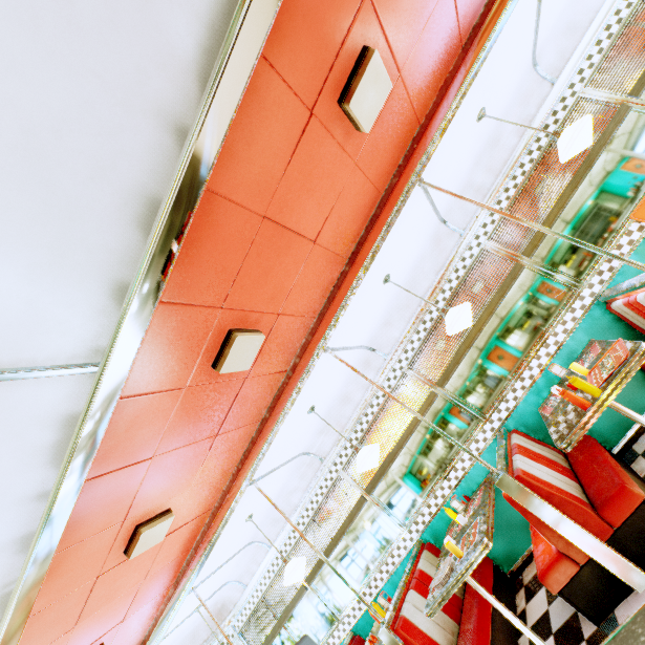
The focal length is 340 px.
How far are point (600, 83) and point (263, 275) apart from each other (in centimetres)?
467

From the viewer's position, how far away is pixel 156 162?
1.36m

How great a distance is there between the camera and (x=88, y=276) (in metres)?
1.39

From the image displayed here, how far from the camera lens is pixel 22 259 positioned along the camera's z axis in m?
1.18

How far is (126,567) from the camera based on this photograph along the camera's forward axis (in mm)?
3144

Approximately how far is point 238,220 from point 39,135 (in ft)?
3.36

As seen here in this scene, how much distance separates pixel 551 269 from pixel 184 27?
175 inches

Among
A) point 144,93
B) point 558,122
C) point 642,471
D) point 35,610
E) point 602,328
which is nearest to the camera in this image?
point 144,93

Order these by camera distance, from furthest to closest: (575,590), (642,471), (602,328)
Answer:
1. (602,328)
2. (642,471)
3. (575,590)

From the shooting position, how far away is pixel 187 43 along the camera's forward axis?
1.23 metres

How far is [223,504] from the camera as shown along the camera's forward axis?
3917 millimetres

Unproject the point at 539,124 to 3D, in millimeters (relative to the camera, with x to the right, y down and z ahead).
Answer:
(2660, -2427, 4163)

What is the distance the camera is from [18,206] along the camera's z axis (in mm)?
1101

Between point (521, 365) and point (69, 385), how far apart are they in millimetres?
4612

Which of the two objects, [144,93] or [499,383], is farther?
[499,383]

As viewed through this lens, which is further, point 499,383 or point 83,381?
point 499,383

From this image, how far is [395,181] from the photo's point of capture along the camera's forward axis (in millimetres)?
3122

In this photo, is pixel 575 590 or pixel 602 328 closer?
pixel 575 590

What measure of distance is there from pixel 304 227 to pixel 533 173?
3464 millimetres

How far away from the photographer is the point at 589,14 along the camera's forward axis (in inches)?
157

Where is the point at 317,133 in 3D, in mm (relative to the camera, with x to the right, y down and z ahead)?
(-33, -1181, 2111)

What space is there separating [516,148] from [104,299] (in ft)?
16.0

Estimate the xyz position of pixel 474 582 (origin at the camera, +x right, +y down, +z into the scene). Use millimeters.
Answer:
(1383, 2367, 3049)
